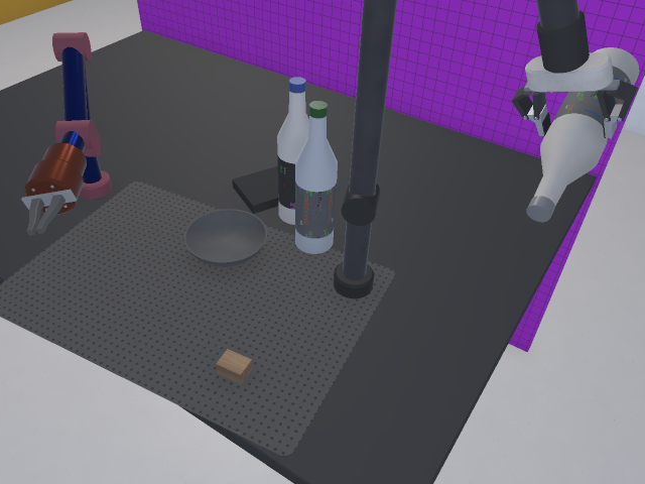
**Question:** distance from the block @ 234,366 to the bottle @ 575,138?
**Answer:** I'd say 58.5 cm.

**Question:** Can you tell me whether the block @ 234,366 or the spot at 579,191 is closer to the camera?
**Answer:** The block @ 234,366 is closest.

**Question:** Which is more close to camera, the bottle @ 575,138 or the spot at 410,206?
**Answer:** The bottle @ 575,138, it seems.

